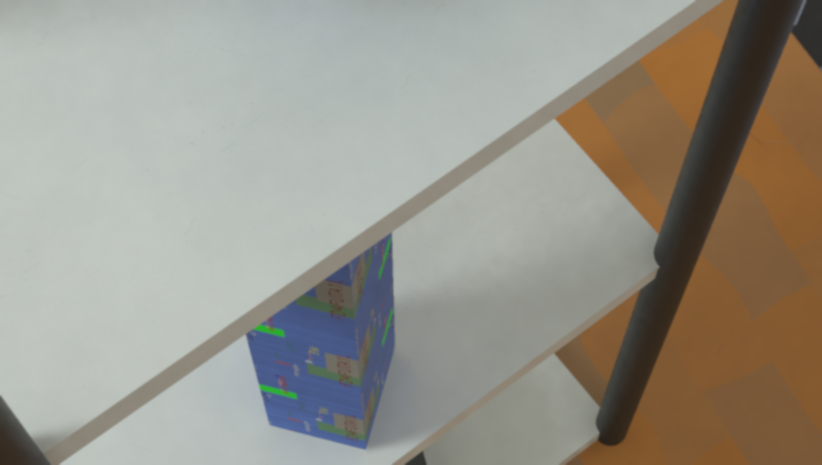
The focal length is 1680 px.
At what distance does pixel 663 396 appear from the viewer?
933 millimetres

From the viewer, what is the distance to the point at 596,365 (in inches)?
37.00

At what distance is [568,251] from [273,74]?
26.3 centimetres

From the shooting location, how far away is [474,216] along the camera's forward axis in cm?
70.2

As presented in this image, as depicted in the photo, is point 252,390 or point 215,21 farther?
point 252,390

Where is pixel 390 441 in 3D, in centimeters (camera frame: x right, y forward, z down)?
(-0.8, 66.3, 8.3)

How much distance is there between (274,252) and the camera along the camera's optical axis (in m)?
0.44

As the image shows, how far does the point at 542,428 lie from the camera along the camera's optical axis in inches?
35.88

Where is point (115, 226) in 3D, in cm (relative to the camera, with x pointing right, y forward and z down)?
(-7.7, 44.0, -0.2)

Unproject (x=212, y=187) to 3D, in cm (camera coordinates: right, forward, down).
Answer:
(-5.3, 44.5, -1.2)

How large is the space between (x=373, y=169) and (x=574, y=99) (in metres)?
0.06

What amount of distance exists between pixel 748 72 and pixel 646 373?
0.30 meters

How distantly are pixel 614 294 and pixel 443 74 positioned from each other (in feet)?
0.82

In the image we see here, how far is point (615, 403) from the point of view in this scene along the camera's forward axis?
2.811 feet

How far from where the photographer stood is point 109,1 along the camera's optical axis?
468 millimetres

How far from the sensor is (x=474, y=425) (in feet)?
2.99

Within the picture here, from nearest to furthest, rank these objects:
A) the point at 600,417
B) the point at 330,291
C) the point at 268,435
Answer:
1. the point at 330,291
2. the point at 268,435
3. the point at 600,417

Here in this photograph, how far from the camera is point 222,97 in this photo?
0.46m

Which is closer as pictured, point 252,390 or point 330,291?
point 330,291

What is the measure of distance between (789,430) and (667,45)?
249 millimetres

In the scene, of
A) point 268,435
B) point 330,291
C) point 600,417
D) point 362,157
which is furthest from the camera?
point 600,417

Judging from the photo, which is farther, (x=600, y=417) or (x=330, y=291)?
(x=600, y=417)
